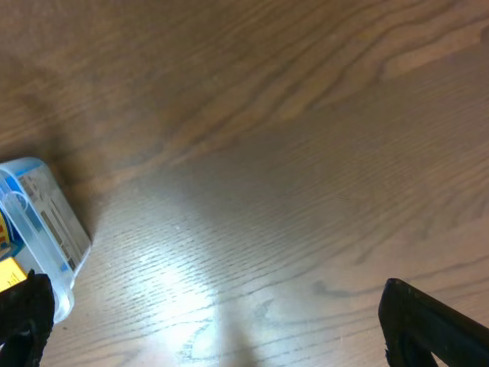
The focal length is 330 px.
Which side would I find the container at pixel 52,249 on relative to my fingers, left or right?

left

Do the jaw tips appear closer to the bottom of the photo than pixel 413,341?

no

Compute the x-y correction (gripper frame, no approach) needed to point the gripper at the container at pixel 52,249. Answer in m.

left: 0.130, down: 0.085

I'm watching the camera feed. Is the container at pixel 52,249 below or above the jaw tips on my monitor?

above

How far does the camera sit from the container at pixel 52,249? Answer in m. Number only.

0.260

